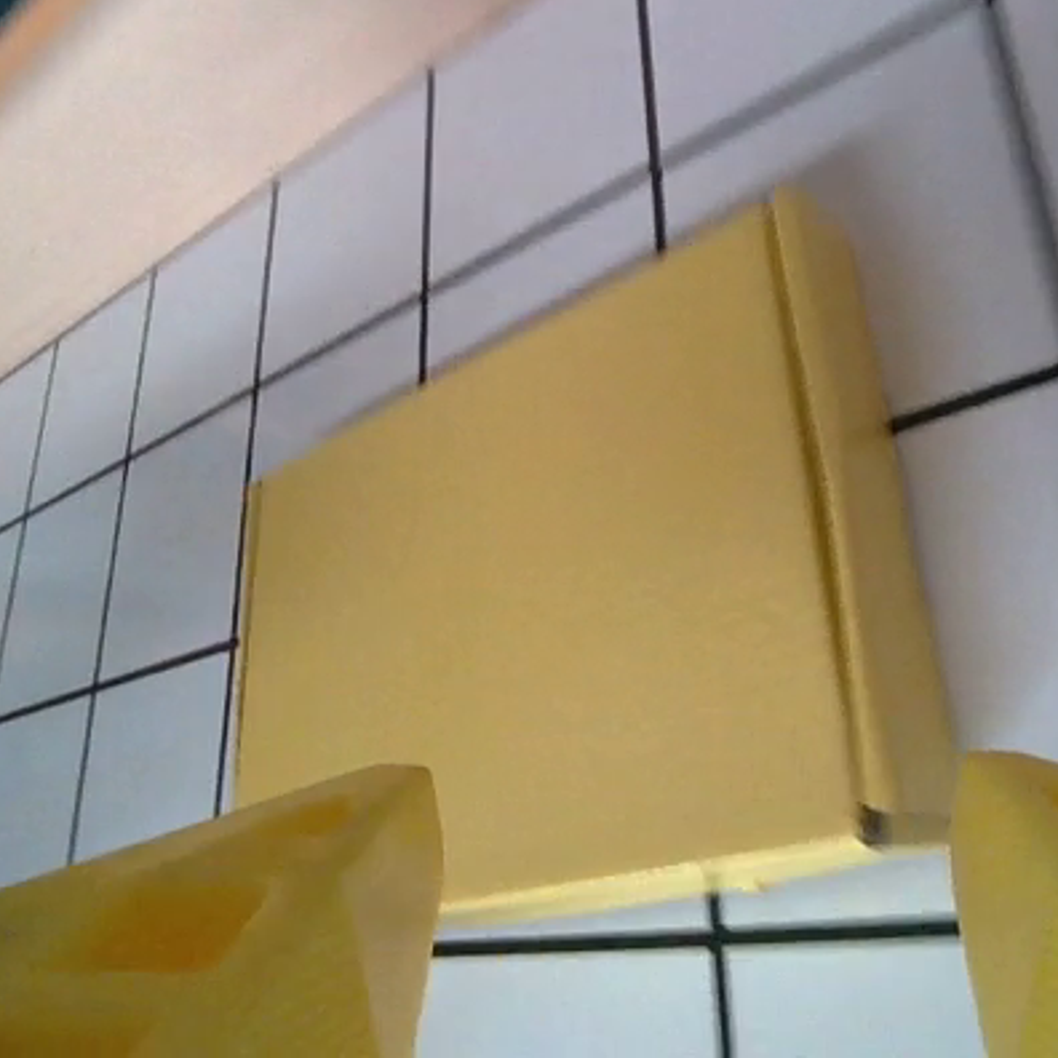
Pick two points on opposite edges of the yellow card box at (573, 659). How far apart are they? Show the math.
Actual span ≈ 13.4 cm
Edge pixels: (508, 341), (623, 901)
Span in pixels = √((623 − 508)² + (901 − 341)²) = 572 px
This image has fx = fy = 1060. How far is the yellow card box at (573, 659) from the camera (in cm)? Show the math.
Depth = focal length × actual span / span in pixels = 1060 × 13.4 / 572 = 24.8 cm
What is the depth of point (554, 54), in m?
0.35
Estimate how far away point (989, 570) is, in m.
0.21
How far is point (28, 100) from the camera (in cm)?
39.7
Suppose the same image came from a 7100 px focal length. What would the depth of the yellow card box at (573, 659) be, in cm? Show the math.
Depth = focal length × actual span / span in pixels = 7100 × 13.4 / 572 = 166.3 cm
